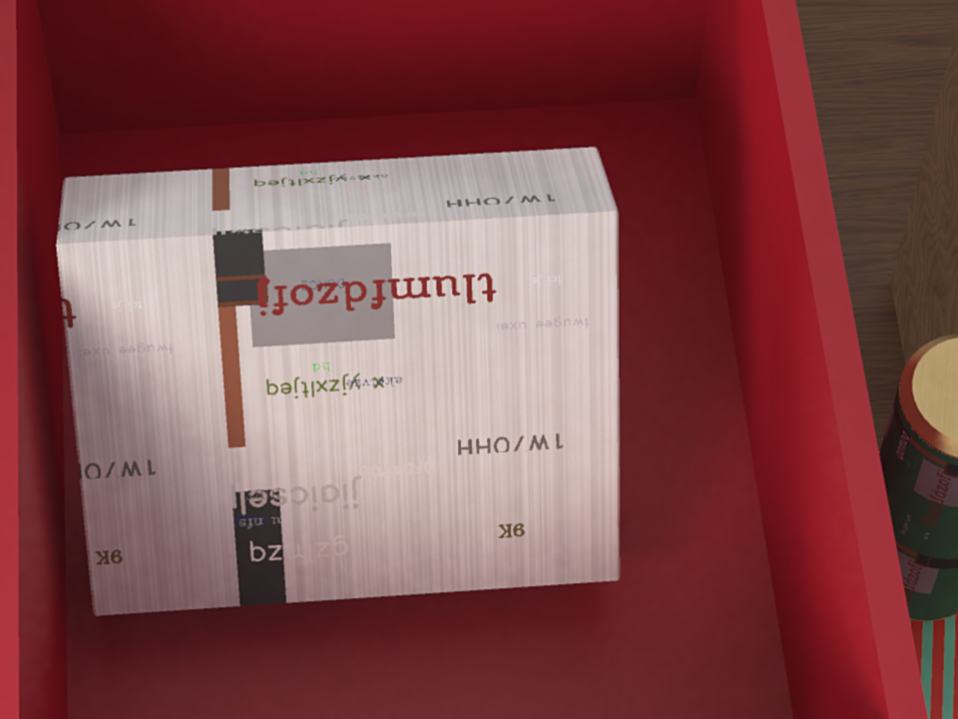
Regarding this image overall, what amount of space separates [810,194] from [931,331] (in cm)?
113.9

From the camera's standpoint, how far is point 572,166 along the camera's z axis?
1063mm

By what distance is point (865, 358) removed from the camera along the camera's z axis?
2.243 meters

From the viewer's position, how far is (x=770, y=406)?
1106mm

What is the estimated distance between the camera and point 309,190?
104.9cm

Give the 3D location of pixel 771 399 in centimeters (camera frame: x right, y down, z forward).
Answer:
(11.2, 1.5, 110.3)

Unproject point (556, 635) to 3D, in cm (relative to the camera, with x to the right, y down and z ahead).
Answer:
(3.0, 10.7, 111.5)

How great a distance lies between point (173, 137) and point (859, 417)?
386 mm

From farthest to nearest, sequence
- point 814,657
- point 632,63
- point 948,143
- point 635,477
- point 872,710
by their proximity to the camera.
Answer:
point 948,143, point 632,63, point 635,477, point 814,657, point 872,710

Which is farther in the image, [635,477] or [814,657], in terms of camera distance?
[635,477]

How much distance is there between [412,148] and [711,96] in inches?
5.13

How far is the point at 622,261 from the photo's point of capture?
47.56 inches

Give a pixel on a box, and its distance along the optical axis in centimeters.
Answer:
(344, 377), 104.5 centimeters

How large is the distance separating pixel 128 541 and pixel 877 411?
48.46 inches

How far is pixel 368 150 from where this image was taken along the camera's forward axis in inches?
48.63

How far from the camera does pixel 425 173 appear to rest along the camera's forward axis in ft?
3.481

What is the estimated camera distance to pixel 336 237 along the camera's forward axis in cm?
102.0

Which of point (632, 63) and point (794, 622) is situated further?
point (632, 63)
